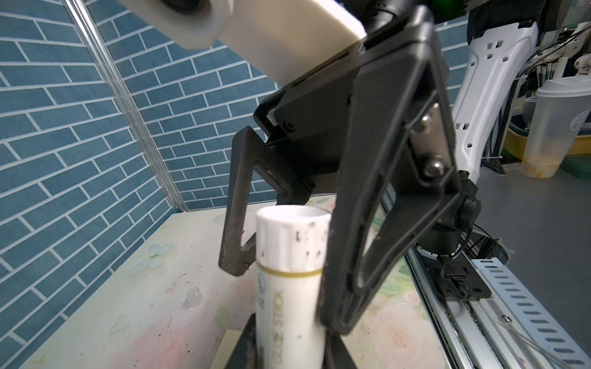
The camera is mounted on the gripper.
In the camera's picture, would you move the gripper up or down to point at the white glue stick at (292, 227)?
A) down
B) up
B) up

